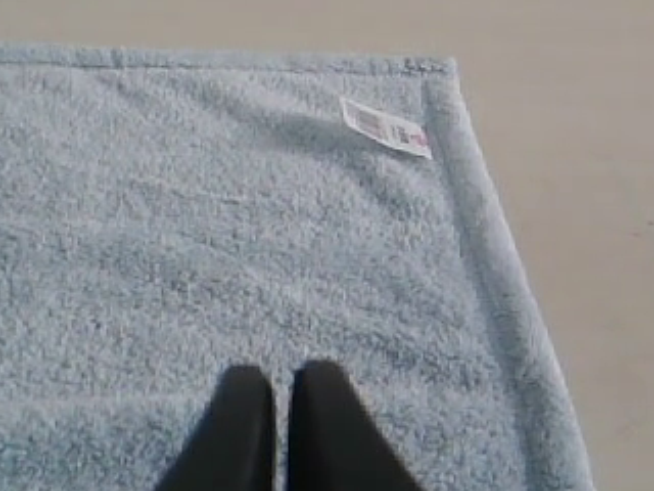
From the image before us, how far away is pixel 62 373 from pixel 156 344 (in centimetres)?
3.4

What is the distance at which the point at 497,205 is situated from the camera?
0.44 meters

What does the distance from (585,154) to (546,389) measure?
6.39 inches

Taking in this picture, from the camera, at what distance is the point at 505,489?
32.7cm

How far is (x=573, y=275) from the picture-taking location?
0.41 metres

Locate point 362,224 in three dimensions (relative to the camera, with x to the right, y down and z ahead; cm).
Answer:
(1.5, -0.9, 42.6)

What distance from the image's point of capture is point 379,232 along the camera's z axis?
1.383 feet

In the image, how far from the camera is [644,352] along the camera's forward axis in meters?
0.38

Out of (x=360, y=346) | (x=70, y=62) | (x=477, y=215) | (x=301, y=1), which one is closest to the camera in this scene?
(x=360, y=346)

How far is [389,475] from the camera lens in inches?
3.64

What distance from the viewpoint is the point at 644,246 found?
431 mm

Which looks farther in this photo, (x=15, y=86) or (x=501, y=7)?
(x=501, y=7)

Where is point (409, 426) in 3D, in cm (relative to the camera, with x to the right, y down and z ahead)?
(2.7, 6.0, 34.2)

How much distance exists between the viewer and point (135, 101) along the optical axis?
487 mm

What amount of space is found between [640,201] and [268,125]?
0.568 feet

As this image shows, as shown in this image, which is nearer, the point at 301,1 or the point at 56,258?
the point at 56,258

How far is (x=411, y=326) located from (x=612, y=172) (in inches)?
6.01

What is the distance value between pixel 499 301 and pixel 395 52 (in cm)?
20.4

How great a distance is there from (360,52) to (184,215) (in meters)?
0.18

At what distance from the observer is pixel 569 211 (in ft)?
1.47

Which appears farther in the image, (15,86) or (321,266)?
(15,86)

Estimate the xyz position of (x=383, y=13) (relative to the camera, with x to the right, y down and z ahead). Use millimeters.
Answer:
(33, -137, 588)

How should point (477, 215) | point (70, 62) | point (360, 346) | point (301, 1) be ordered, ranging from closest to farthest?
point (360, 346) < point (477, 215) < point (70, 62) < point (301, 1)
